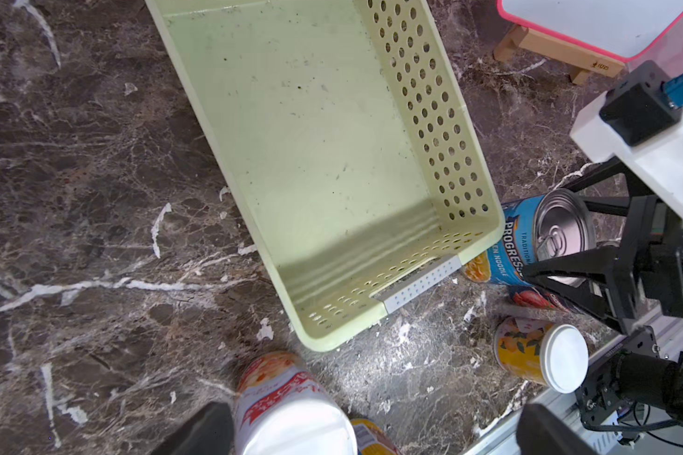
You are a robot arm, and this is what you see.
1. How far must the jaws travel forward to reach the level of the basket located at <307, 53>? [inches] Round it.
12 inches
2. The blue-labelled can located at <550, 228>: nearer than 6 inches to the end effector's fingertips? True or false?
False
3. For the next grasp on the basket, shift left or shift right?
Left
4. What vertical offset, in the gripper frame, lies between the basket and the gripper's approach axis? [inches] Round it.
Up by 4 inches
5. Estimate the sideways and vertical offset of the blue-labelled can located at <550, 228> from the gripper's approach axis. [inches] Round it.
Right by 6 inches, down by 1 inch
